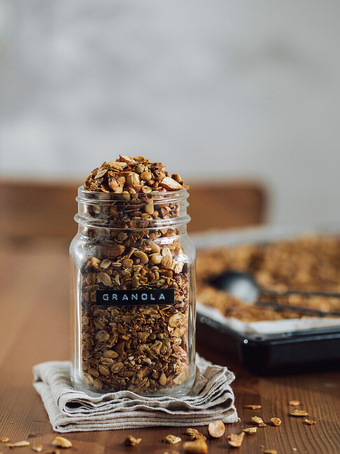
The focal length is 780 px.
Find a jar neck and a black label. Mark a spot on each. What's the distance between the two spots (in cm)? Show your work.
Jar neck: at (133, 211), depth ≈ 55.1 cm
Black label: at (134, 297), depth ≈ 54.8 cm
Difference in the image plane ≈ 6.0 cm
Depth difference = 55.1 - 54.8 = 0.3 cm
Distance = √(difference in the image plane² + depth difference²) = √(6.0² + 0.3²) = 6.0 cm
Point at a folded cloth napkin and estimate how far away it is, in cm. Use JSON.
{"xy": [131, 403], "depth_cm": 55.6}
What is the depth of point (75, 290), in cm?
58.0
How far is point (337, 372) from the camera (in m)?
0.655
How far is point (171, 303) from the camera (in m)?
0.556
